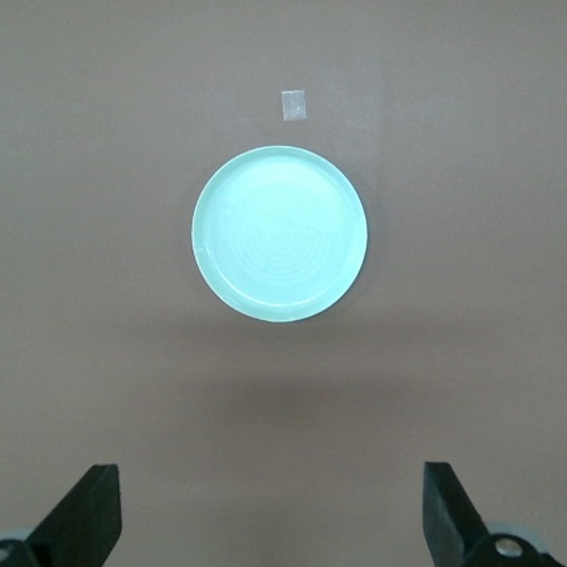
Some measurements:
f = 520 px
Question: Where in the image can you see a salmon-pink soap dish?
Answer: I can't tell, because I don't see any salmon-pink soap dish.

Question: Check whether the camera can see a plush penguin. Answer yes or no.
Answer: No.

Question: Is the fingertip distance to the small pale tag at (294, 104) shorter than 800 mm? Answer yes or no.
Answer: Yes.

